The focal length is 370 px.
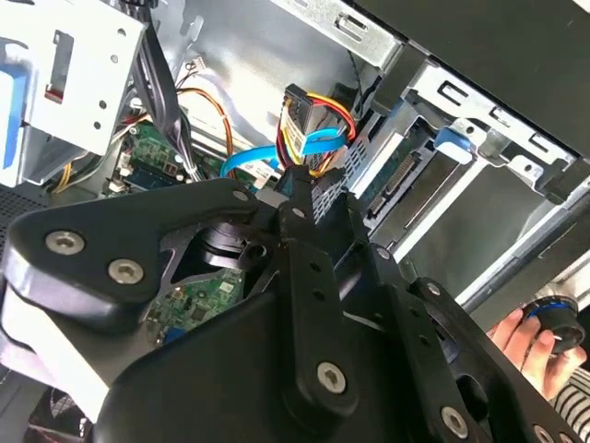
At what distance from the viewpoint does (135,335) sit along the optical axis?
68 millimetres

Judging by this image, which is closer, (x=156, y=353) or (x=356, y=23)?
(x=156, y=353)

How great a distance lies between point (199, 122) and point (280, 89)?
75 millimetres

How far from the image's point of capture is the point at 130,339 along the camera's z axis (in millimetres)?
67

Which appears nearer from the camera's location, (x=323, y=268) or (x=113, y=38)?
(x=323, y=268)

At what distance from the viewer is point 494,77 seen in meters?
0.131

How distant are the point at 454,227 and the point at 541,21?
160 millimetres

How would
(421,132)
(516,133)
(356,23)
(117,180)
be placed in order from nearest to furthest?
(356,23) < (516,133) < (421,132) < (117,180)

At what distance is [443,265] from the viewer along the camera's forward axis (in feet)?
0.841

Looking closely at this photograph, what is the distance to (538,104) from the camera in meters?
0.136

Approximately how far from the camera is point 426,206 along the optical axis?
0.608ft

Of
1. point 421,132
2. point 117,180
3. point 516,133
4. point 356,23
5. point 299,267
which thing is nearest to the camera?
point 299,267

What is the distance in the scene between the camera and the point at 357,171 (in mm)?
194

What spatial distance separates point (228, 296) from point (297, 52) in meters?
0.260

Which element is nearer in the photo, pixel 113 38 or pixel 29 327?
pixel 29 327

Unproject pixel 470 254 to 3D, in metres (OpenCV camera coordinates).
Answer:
(0.115, 0.022, 0.235)

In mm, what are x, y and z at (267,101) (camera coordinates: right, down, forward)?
(-21, -100, 308)

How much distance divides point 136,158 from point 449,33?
0.896 feet

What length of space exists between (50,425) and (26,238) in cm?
33.3

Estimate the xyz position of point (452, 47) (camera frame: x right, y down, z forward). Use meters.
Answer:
(0.055, -0.060, 0.126)

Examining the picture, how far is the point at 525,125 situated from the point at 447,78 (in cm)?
3.9

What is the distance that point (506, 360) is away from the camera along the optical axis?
0.097m

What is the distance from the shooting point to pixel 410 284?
0.118 m
